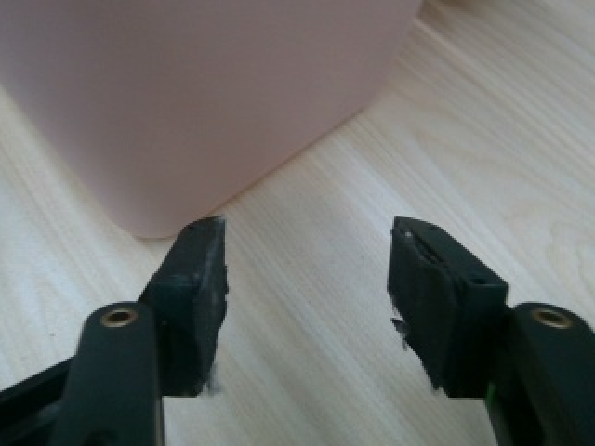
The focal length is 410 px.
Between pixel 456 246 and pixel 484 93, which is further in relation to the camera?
pixel 484 93

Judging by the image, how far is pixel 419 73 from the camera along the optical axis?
0.22m

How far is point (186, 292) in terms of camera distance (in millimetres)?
71

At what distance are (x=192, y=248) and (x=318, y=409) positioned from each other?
0.307ft

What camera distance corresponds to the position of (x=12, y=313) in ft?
0.48

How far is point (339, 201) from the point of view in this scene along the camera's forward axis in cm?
18.2

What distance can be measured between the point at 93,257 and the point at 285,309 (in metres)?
0.08

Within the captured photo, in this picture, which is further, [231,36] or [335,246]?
[335,246]

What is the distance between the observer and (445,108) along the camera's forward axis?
0.21 m

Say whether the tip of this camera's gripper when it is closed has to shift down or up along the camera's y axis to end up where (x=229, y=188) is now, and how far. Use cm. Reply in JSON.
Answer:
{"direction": "up", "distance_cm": 2.1}

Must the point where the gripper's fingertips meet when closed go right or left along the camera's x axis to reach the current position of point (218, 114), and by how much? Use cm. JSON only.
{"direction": "left", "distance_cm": 2.6}

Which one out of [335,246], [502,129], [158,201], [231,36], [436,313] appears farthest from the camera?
[502,129]

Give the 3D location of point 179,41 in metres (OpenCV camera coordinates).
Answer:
(-0.027, -0.042, 0.091)

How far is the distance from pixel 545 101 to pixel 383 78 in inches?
3.80

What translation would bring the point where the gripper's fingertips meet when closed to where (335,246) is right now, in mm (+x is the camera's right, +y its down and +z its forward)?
(14, 3, 61)

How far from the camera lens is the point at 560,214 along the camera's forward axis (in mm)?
193

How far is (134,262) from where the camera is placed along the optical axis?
160 millimetres

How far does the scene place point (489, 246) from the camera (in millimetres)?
182

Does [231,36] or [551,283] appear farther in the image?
[551,283]

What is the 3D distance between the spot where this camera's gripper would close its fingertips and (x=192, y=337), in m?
0.05

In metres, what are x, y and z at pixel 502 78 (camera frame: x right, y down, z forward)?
(0.110, -0.078, 0.224)

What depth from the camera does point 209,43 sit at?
0.10 metres

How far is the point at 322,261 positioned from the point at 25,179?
0.13 m

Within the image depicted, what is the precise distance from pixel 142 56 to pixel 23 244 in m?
0.11

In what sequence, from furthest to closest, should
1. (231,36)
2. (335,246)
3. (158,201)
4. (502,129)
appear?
(502,129) → (335,246) → (158,201) → (231,36)

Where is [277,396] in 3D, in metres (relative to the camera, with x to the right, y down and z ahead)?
(-0.007, 0.064, 0.147)

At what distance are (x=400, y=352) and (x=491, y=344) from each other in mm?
88
